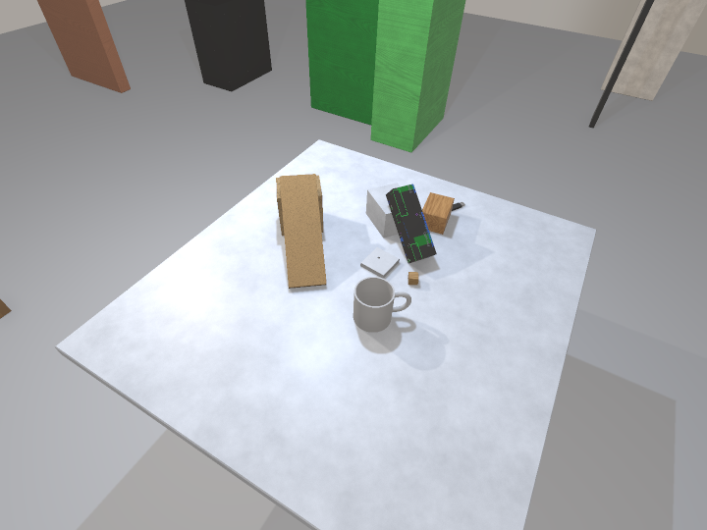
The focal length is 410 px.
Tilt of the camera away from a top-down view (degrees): 44
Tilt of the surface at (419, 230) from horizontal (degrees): 37
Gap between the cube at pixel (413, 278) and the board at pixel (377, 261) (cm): 4.1
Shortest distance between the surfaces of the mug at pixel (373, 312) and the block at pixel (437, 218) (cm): 26.2
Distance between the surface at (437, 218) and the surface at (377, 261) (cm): 18.8
